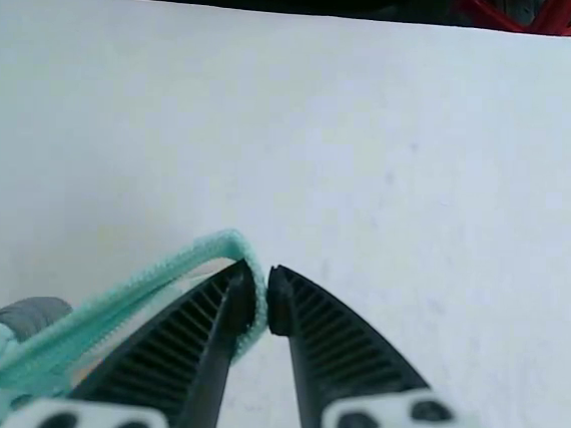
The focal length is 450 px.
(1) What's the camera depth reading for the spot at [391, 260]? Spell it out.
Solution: Thirty-two centimetres.
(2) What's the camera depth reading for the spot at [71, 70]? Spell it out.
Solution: Thirty-seven centimetres.
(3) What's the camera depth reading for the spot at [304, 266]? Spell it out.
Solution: Thirty-two centimetres.
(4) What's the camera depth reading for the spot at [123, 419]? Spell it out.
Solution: Seven centimetres.
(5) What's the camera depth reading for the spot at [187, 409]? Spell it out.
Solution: Eight centimetres.
